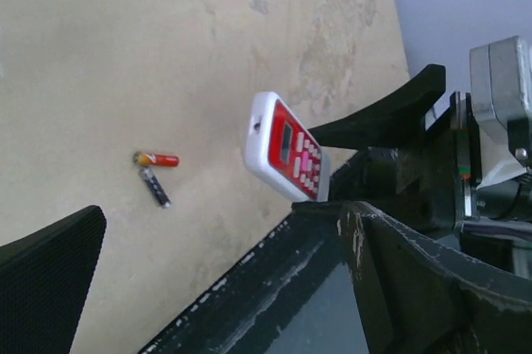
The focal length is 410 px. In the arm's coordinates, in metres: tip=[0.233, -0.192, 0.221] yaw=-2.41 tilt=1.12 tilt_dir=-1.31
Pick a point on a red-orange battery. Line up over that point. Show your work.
Red-orange battery: at (146, 159)
Spot straight below the gripper: (40, 189)
Offset right in the image ≈ 0.082 m
Offset up in the image ≈ 0.026 m
Image right, in the arm's axes = (cos(yaw), sin(yaw)) = (cos(-2.41), sin(-2.41)) = (-0.744, -0.668)
Image up, in the arm's axes = (-sin(yaw), cos(yaw)) = (0.668, -0.744)
Move = offset right · image right + offset up · image up = 0.082 · (-0.744, -0.668) + 0.026 · (0.668, -0.744) = (-0.044, -0.074) m
Goal = tip + move = (0.233, -0.192) + (-0.044, -0.074) = (0.189, -0.266) m
Distance to move = √((-0.044)² + (-0.074)²) = 0.086 m
Lined up already (within 0.02 m)? 0.086 ≥ 0.02, so no
